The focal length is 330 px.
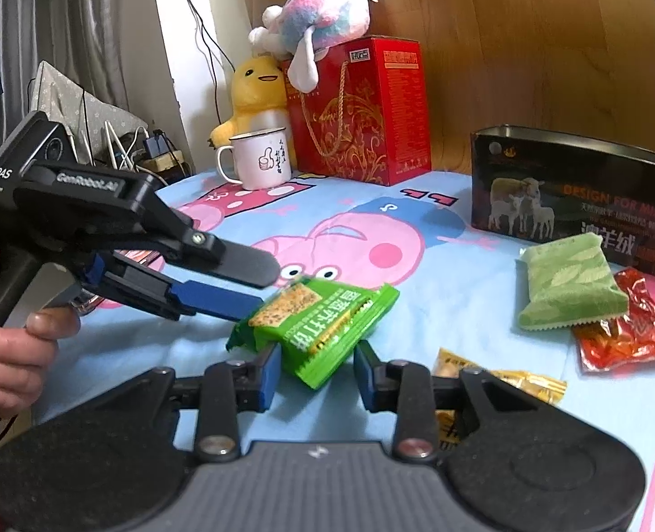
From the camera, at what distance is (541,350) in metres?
0.146

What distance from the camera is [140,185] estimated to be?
0.112m

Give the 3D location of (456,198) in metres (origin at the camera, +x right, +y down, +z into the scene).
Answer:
(0.143, -0.075, 0.351)

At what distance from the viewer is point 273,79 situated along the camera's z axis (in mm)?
489

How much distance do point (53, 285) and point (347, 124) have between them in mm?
401

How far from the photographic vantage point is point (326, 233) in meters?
0.309

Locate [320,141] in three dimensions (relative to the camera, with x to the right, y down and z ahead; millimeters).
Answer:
(-9, -191, 491)

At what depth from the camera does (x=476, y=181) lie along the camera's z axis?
0.260 meters

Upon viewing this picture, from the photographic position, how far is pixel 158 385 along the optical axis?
7.5cm

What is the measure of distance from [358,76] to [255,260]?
1.107 ft

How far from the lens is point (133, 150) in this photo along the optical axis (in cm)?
71.1

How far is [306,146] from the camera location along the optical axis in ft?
1.703

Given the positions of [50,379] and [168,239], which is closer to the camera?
[168,239]

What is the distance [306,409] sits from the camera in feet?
0.484

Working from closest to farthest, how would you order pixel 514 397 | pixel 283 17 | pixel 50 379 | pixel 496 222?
pixel 514 397
pixel 50 379
pixel 496 222
pixel 283 17

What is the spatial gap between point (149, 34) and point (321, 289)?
87.2cm

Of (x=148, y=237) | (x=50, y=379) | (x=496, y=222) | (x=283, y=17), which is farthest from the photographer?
(x=283, y=17)

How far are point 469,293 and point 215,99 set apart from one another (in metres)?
0.793

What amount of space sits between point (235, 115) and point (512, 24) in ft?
1.524

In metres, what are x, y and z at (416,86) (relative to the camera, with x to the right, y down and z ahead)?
(0.123, -0.244, 0.402)

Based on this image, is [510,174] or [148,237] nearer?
[148,237]

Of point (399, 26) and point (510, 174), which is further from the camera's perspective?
point (399, 26)

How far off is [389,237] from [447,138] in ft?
0.907
